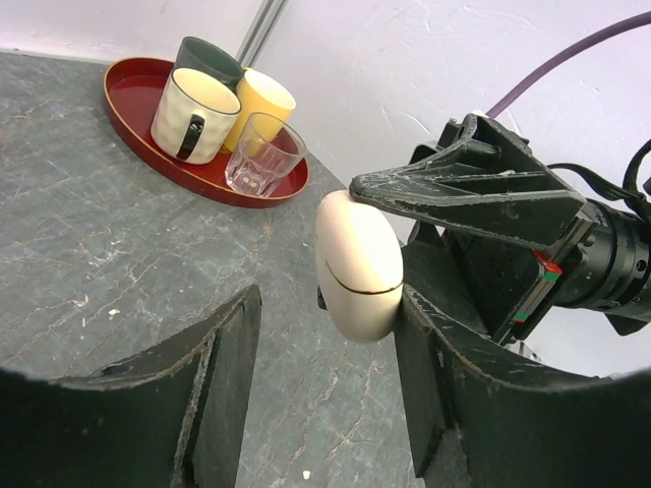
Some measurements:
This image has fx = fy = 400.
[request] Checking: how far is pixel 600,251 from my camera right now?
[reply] Approximately 0.185 meters
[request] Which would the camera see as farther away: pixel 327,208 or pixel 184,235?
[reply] Pixel 184,235
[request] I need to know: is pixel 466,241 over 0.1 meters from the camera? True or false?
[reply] True
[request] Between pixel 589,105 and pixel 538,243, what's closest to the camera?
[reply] Pixel 538,243
